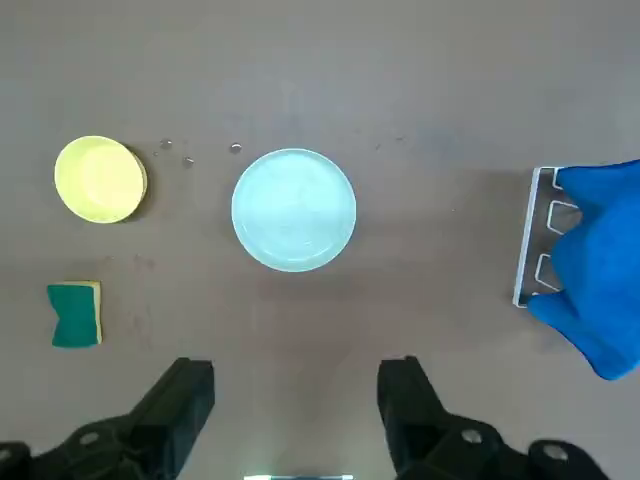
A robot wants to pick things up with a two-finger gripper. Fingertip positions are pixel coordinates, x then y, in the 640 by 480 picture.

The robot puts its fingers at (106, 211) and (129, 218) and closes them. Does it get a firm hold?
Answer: No

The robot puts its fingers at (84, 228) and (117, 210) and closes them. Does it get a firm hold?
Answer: No

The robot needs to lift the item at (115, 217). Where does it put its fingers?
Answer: [[114, 203], [120, 226]]

